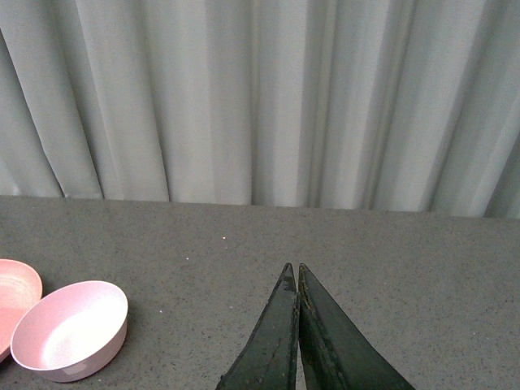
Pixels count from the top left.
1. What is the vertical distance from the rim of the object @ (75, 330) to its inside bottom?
2 inches
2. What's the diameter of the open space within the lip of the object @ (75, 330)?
5 inches
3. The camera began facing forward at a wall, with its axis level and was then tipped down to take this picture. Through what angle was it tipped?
30 deg
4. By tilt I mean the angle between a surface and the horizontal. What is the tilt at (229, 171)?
83 deg
